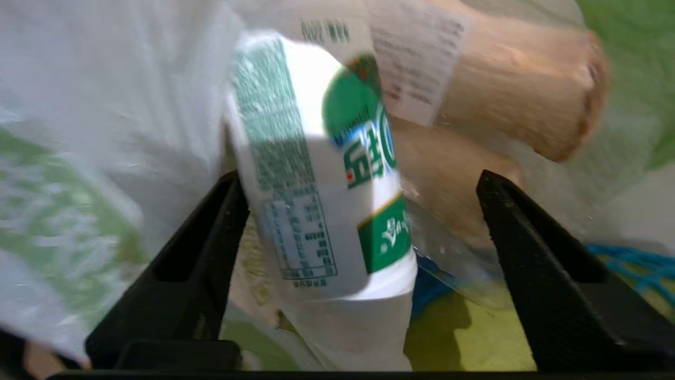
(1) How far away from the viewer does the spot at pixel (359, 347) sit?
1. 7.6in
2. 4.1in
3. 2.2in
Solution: 2
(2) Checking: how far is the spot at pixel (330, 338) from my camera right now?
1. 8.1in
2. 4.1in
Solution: 2
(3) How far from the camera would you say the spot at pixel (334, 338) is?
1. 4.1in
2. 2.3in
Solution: 1
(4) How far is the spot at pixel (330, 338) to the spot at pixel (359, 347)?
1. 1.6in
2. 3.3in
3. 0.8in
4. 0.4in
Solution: 4
